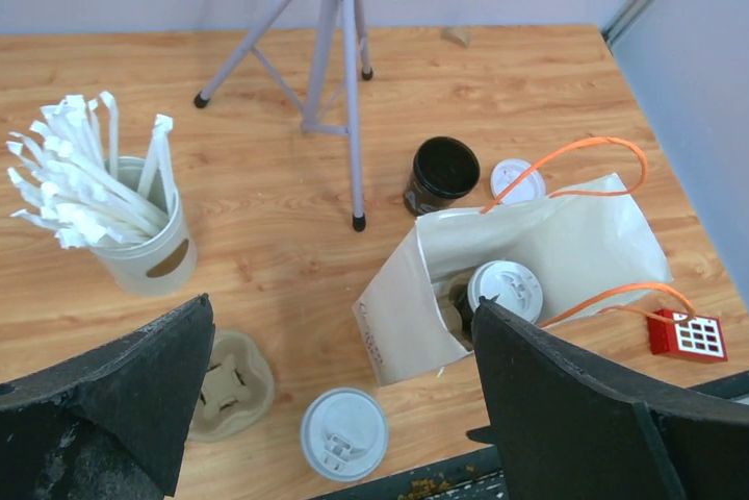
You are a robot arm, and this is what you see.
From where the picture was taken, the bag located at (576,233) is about 46.2 cm away.
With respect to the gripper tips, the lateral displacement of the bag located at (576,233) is 23.7 cm right.
